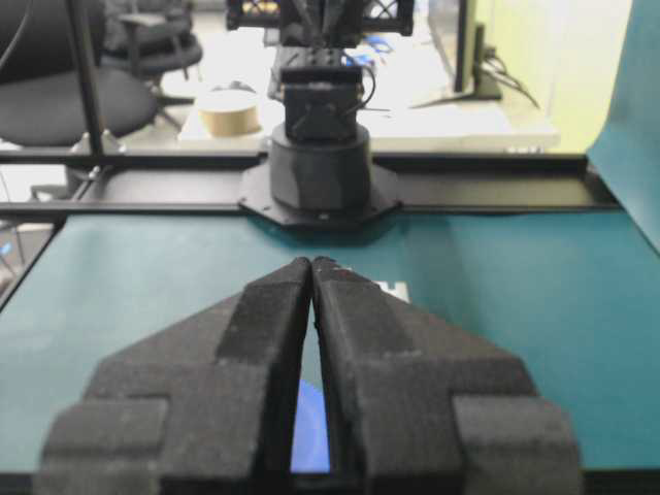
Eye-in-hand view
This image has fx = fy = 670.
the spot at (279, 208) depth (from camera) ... 60.2 centimetres.
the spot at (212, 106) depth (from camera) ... 94.3 centimetres.
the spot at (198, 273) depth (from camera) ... 55.7 centimetres.
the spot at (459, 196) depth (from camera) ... 67.5 centimetres.
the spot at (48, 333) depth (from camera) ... 49.0 centimetres.
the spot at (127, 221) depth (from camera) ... 63.3 centimetres.
